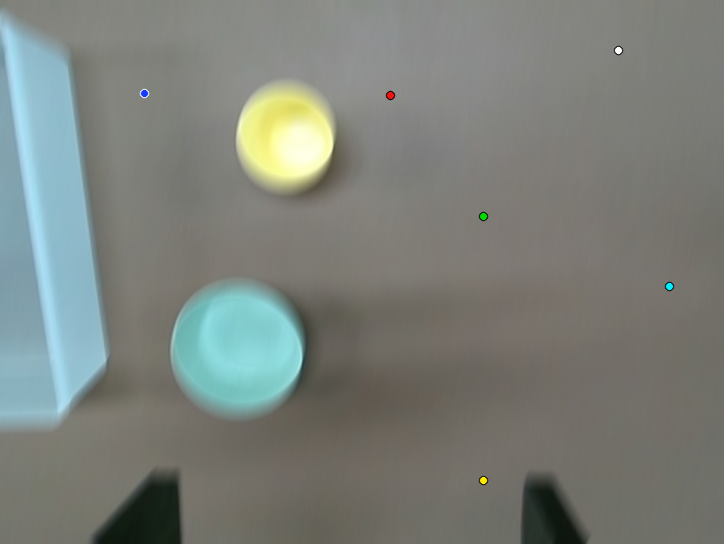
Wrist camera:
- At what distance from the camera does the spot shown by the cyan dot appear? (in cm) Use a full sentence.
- The spot shown by the cyan dot sits 56.7 centimeters from the camera.
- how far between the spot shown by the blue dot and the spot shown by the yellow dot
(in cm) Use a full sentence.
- A string stretched from the spot shown by the blue dot to the spot shown by the yellow dot would measure 51.5 centimeters.
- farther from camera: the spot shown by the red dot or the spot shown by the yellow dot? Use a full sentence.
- For the spot shown by the red dot versus the spot shown by the yellow dot, the deeper object is the spot shown by the yellow dot.
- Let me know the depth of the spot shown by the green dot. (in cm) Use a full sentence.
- From the lens, the spot shown by the green dot is about 55.7 centimeters away.
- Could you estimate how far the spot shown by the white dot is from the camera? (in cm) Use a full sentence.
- The photo places the spot shown by the white dot at a depth of 51.9 centimeters.
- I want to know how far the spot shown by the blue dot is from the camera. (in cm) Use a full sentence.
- The distance from the camera to the spot shown by the blue dot is 53.9 centimeters.
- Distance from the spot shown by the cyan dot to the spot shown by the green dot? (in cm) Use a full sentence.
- The straight-line distance between the spot shown by the green dot and the spot shown by the cyan dot is 20.4 centimeters.
